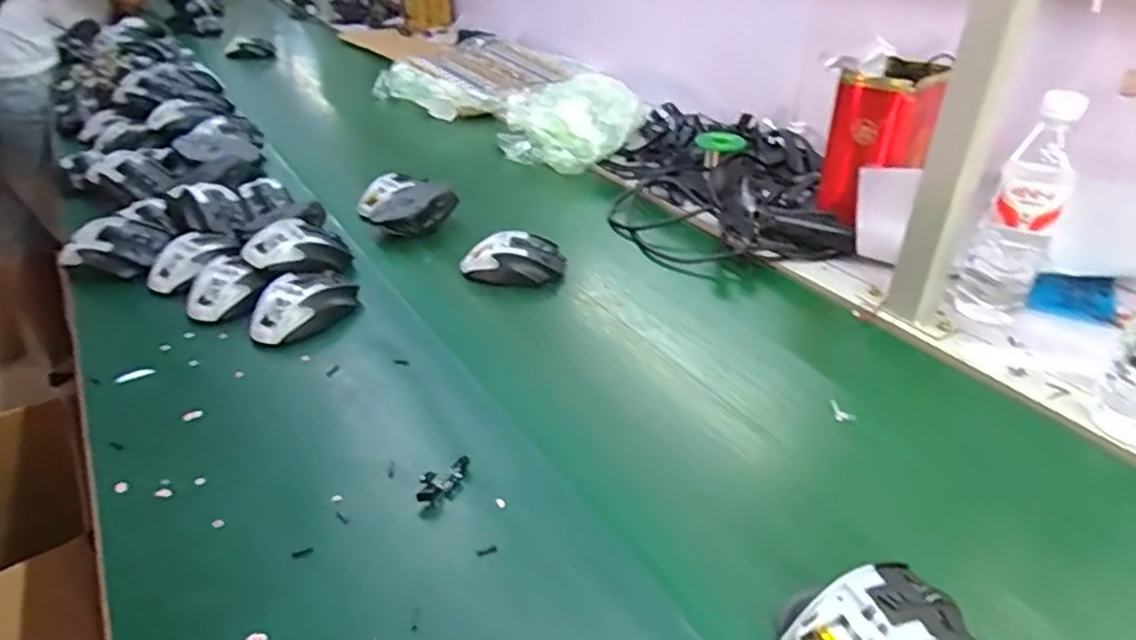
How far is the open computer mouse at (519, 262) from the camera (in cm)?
82.5
